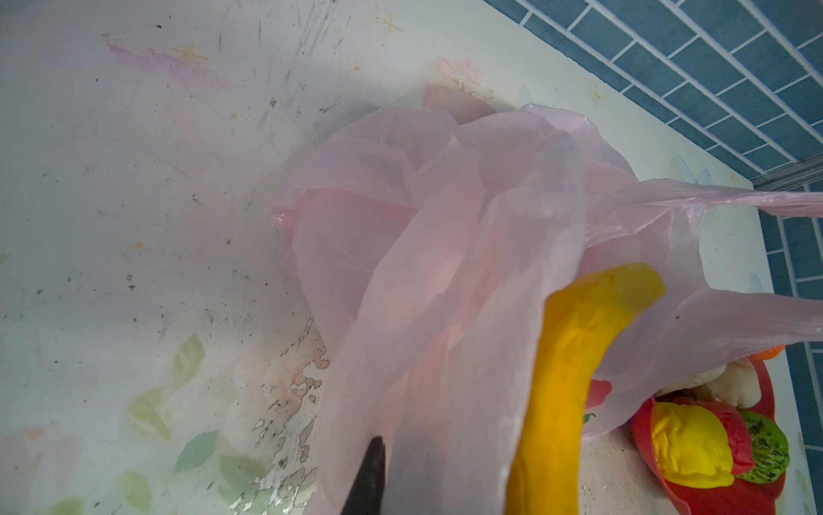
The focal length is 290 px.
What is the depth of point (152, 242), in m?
0.20
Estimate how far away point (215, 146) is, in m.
0.22
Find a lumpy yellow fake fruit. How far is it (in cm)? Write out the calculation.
Pixel: (690, 438)
Edges: (653, 446), (728, 443)
Apparent size = sqrt((728 - 653)**2 + (446 - 443)**2) = 75 px
Physical size ~ 6.5 cm
Distance = focal length * physical size / apparent size = 290 * 6.5 / 75 = 25.1 cm
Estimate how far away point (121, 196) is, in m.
0.19
